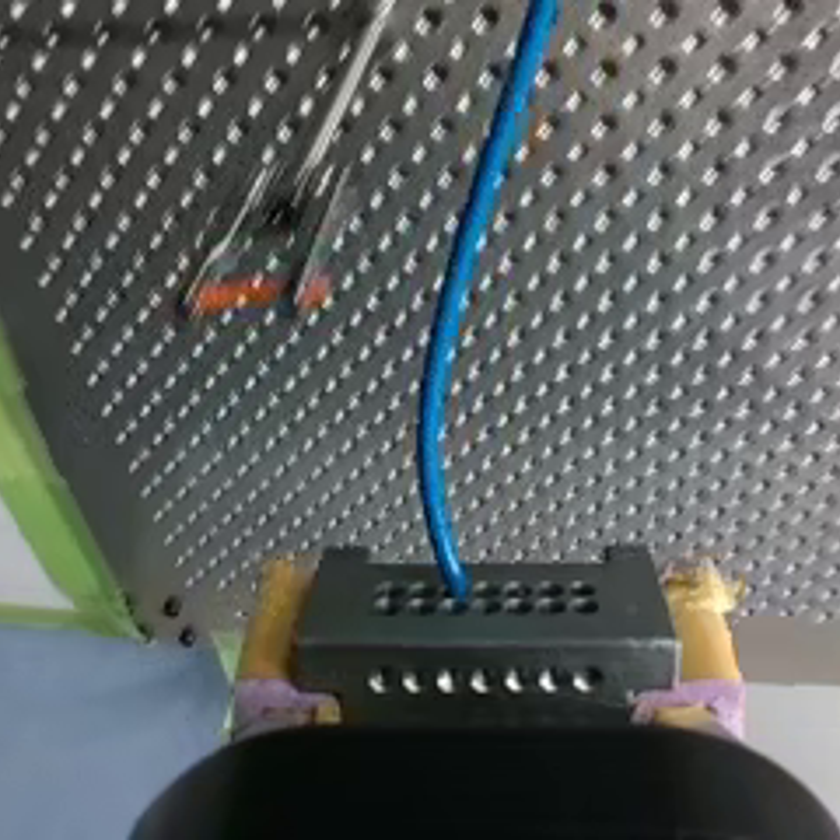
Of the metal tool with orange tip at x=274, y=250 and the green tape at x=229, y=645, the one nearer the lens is the metal tool with orange tip.
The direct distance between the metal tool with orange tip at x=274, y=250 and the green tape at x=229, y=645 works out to 312mm.
